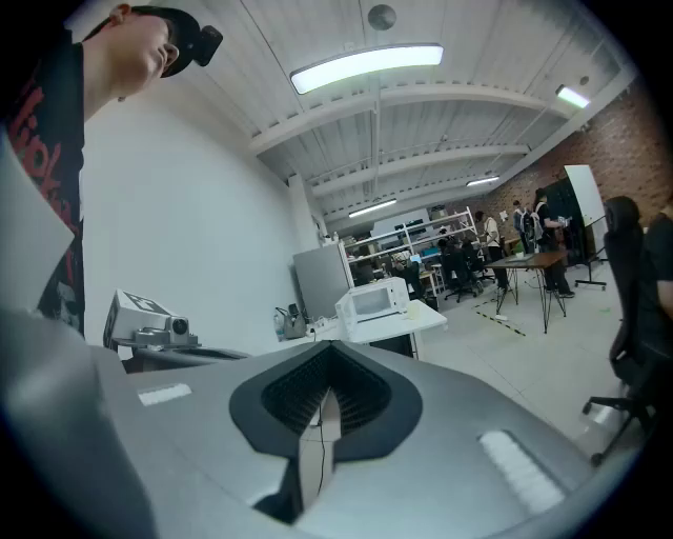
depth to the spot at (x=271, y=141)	4.6 ft
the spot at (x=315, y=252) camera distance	5.4 ft
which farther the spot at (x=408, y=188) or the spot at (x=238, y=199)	the spot at (x=408, y=188)
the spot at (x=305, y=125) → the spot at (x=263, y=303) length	5.8 ft
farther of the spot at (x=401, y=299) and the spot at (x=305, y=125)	the spot at (x=305, y=125)
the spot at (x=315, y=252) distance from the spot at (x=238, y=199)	2.9 ft
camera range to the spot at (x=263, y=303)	3.9 ft
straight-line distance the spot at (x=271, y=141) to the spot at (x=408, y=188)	12.3 ft
